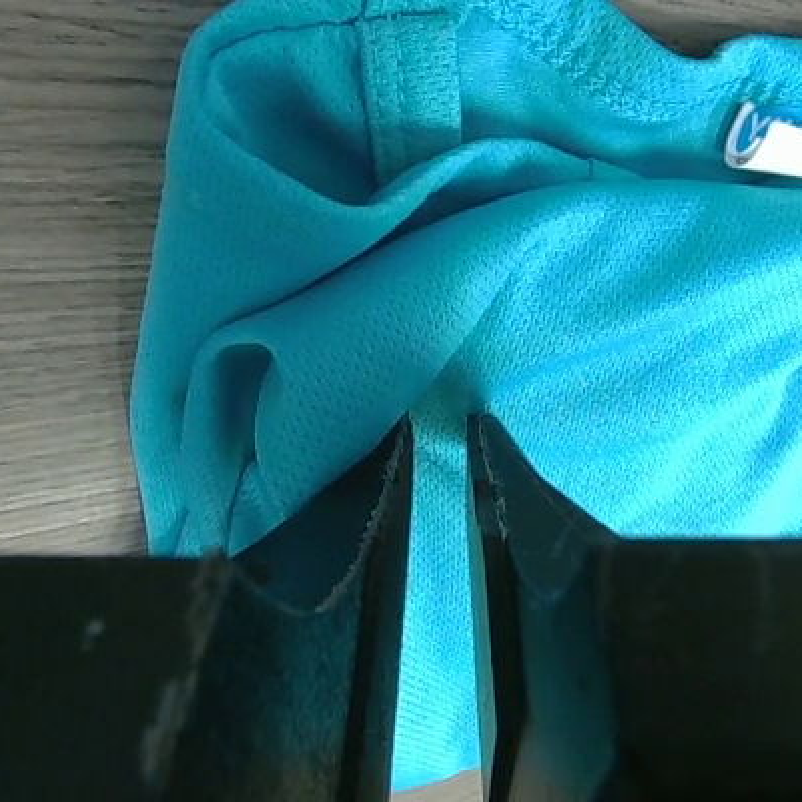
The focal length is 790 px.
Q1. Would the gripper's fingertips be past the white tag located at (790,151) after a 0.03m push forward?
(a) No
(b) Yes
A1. (a)

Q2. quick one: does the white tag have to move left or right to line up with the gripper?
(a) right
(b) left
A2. (b)

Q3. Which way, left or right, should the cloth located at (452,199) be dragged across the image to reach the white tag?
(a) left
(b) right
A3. (b)

